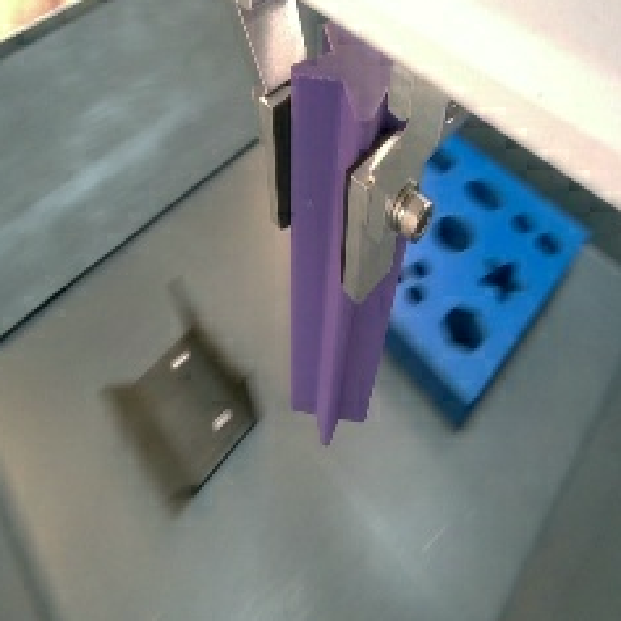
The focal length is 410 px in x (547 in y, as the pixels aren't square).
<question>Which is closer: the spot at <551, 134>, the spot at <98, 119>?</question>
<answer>the spot at <551, 134></answer>
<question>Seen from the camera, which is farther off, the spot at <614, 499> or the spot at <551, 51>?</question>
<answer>the spot at <614, 499></answer>
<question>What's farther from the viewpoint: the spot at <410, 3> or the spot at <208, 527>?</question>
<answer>the spot at <208, 527></answer>
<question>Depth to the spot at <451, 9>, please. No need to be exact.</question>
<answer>7 cm</answer>
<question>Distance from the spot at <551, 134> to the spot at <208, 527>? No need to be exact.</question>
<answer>39 cm</answer>
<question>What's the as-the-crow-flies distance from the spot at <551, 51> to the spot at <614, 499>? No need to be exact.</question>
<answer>39 cm</answer>
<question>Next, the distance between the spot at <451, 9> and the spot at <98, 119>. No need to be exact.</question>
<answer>56 cm</answer>
